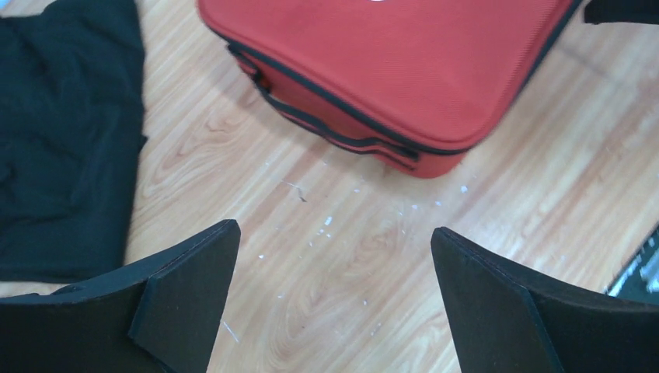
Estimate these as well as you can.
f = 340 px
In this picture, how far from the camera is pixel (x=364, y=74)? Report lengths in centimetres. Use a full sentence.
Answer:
Looking through the camera, pixel (x=364, y=74) is about 22 centimetres away.
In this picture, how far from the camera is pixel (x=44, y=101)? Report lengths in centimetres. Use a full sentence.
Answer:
Looking through the camera, pixel (x=44, y=101) is about 34 centimetres away.
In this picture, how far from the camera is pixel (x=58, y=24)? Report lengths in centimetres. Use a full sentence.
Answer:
Looking through the camera, pixel (x=58, y=24) is about 38 centimetres away.
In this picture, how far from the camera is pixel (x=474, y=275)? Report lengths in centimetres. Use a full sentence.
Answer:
Looking through the camera, pixel (x=474, y=275) is about 10 centimetres away.
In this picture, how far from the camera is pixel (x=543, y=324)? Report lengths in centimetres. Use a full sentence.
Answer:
Looking through the camera, pixel (x=543, y=324) is about 7 centimetres away.
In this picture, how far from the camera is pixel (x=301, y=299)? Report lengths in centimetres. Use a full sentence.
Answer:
Looking through the camera, pixel (x=301, y=299) is about 30 centimetres away.
